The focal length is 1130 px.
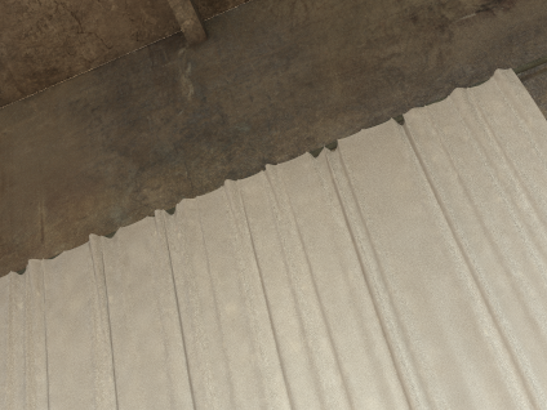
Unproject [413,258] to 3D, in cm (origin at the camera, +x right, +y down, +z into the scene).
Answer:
(98, 38, 799)

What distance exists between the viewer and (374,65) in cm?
1012

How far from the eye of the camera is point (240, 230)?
8869mm

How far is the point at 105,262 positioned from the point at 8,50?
10.9ft

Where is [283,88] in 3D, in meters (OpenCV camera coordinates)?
(0.09, -1.03, 10.36)

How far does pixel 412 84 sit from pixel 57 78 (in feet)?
13.0

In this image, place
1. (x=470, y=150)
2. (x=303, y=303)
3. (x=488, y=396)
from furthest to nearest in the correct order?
(x=470, y=150)
(x=303, y=303)
(x=488, y=396)

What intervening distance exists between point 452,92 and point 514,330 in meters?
2.55

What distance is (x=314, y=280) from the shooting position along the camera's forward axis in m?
8.17

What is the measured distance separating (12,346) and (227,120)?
113 inches

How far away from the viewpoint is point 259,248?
8618 mm

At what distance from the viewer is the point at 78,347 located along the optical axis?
8562 millimetres

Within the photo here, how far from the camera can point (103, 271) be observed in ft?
30.0

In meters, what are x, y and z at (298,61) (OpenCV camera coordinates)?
(0.23, -1.29, 10.58)

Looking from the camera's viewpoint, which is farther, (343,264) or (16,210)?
(16,210)

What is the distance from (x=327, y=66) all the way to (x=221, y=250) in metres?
2.41

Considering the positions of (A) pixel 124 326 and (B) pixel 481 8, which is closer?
(A) pixel 124 326

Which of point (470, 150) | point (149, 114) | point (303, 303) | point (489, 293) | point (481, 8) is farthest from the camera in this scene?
point (149, 114)

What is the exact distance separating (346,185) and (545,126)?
5.08 feet

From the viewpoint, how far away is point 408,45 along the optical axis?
33.3 feet

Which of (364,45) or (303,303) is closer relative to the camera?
(303,303)

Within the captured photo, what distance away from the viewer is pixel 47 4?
37.1ft

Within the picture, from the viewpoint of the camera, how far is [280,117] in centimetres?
1005
